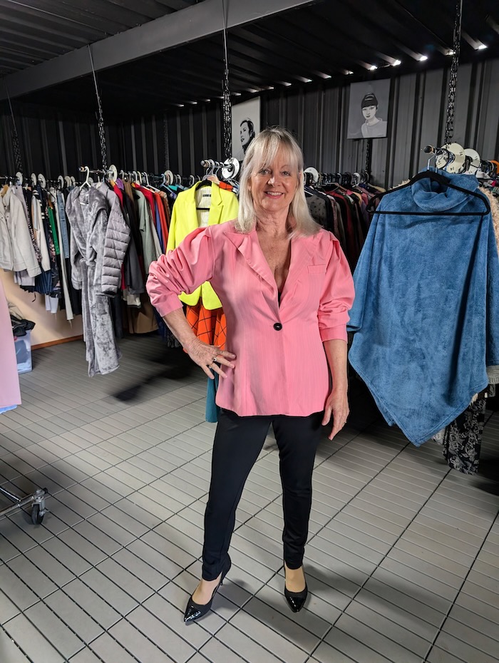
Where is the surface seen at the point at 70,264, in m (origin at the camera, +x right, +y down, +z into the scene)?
(-1.71, -0.64, 4.50)

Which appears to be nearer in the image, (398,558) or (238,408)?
(238,408)

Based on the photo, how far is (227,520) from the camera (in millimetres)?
1734

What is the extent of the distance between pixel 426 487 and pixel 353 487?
422 mm

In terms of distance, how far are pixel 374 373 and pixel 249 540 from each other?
107 centimetres

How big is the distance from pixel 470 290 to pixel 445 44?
250 centimetres

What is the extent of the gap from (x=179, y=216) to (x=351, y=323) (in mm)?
1309

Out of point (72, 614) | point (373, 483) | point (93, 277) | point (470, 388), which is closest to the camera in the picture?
point (72, 614)

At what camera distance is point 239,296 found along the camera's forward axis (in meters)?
1.57

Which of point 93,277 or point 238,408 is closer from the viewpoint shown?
point 238,408

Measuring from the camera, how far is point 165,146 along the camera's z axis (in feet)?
19.7

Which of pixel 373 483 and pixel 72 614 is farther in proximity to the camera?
pixel 373 483

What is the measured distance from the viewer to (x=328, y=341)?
5.70 feet

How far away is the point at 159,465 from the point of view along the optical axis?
3.00 m

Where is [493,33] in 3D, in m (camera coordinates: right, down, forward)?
(1.74, -2.12, 3.36)

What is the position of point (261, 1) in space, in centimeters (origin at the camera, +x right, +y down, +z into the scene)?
(7, -190, 272)

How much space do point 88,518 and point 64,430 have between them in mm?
1167

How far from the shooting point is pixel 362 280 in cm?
246

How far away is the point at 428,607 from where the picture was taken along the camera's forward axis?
191cm

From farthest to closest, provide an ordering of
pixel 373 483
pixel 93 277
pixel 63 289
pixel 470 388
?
pixel 63 289, pixel 93 277, pixel 373 483, pixel 470 388

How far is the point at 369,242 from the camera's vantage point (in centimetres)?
244

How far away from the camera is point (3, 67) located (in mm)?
4453

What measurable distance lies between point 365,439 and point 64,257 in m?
3.14
